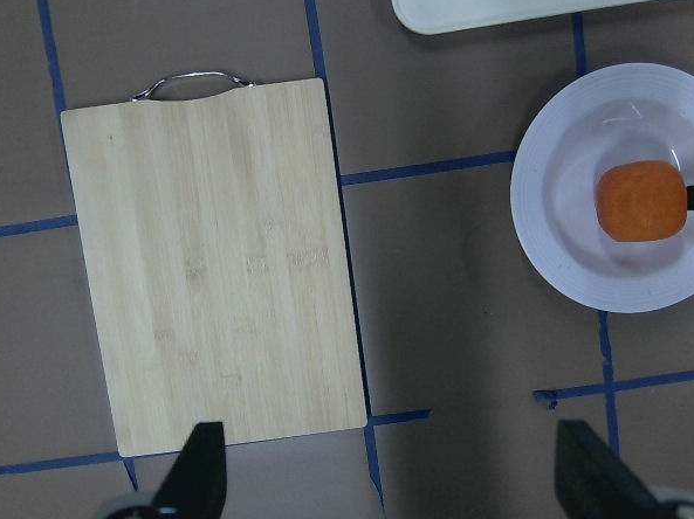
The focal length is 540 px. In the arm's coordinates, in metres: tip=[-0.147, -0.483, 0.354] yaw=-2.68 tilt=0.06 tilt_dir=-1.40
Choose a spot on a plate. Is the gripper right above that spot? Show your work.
Plate: pixel (630, 112)
Where the gripper would land: (353, 280)
Offset right in the image ≈ 0.252 m
Offset up in the image ≈ 0.150 m
Image right, in the arm's axes = (cos(yaw), sin(yaw)) = (cos(-2.68), sin(-2.68)) = (-0.895, -0.445)
Image up, in the arm's axes = (-sin(yaw), cos(yaw)) = (0.445, -0.895)
Move = offset right × image right + offset up × image up = 0.252 × (-0.895, -0.445) + 0.150 × (0.445, -0.895) = (-0.159, -0.246) m
New position = tip + move = (-0.147, -0.483) + (-0.159, -0.246) = (-0.306, -0.729) m
Length of the move = √((-0.159)² + (-0.246)²) = 0.293 m
Lined up (within 0.02 m)? 0.293 ≥ 0.02, so no
